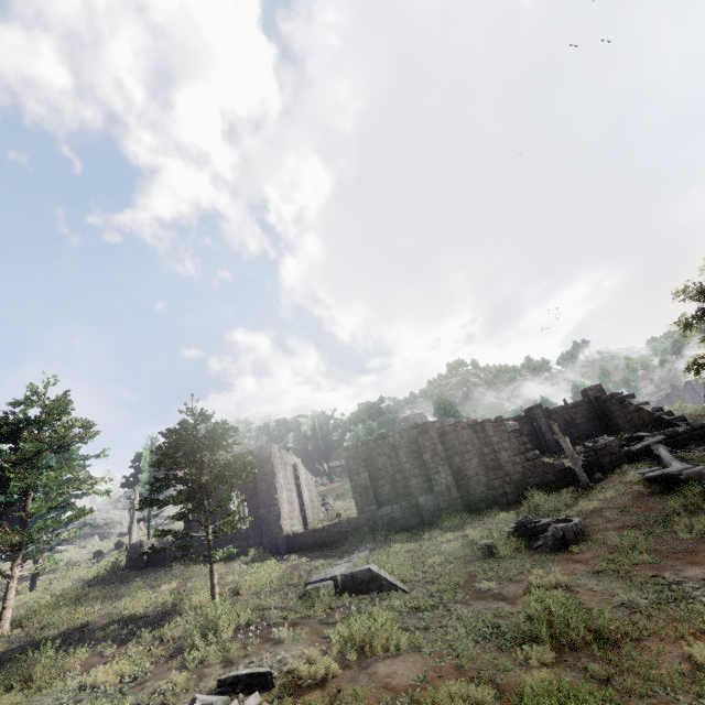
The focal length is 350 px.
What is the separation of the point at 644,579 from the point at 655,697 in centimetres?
476

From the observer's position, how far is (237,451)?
74.1 m

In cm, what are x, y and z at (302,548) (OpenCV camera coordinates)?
(-309, 1207, 2177)

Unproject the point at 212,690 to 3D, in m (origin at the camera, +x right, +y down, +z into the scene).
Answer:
(-2.90, 6.98, 7.29)

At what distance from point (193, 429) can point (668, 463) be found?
22.0 m

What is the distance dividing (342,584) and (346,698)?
6456mm

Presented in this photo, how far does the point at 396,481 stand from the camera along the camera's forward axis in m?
22.5

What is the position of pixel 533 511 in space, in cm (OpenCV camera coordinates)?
(909, 799, 1769)

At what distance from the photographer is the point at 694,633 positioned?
678 centimetres

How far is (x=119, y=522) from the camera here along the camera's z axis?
1946 inches

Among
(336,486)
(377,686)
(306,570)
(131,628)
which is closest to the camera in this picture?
(377,686)

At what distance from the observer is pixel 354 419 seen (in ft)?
220

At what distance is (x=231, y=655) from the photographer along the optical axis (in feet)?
27.5

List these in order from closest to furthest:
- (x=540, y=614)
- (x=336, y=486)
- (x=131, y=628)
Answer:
(x=540, y=614)
(x=131, y=628)
(x=336, y=486)

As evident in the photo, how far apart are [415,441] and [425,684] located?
1676 centimetres

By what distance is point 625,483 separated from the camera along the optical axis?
1666 cm

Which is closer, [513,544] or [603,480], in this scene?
[513,544]

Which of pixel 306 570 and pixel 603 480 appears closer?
pixel 306 570

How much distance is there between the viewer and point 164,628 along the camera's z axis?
10961 mm

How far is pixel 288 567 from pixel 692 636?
15.0 meters

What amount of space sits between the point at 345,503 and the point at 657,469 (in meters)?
26.2

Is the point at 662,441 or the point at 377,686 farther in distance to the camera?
the point at 662,441

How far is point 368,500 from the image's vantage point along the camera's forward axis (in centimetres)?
2220
